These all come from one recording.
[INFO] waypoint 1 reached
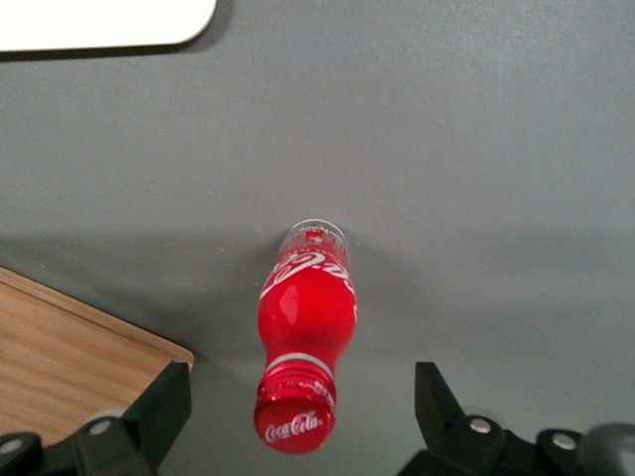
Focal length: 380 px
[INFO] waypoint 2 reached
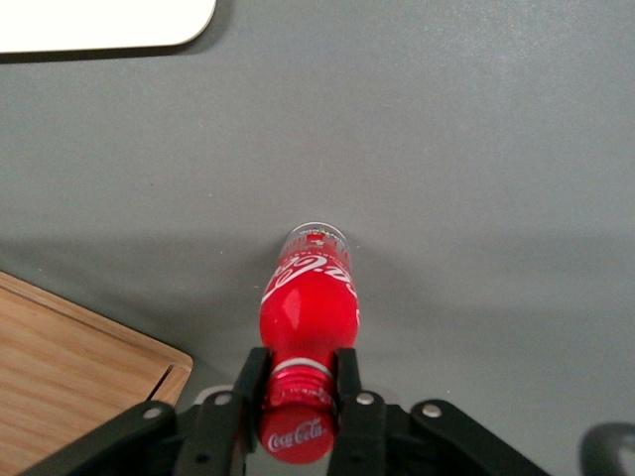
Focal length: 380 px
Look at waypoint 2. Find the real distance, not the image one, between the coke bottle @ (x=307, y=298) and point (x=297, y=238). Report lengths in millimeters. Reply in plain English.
It's about 96 mm.
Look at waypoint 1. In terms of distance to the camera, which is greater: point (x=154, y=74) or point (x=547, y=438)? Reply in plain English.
Point (x=154, y=74) is more distant.
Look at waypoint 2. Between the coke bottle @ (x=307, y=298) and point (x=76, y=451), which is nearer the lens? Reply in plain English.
The nearer one is point (x=76, y=451).
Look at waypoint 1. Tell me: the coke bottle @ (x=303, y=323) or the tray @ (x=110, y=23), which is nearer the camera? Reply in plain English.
Pretty sure it's the coke bottle.
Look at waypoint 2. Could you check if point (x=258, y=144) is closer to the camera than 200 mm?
no
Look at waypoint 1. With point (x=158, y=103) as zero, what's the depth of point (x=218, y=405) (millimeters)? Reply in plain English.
72 mm farther.
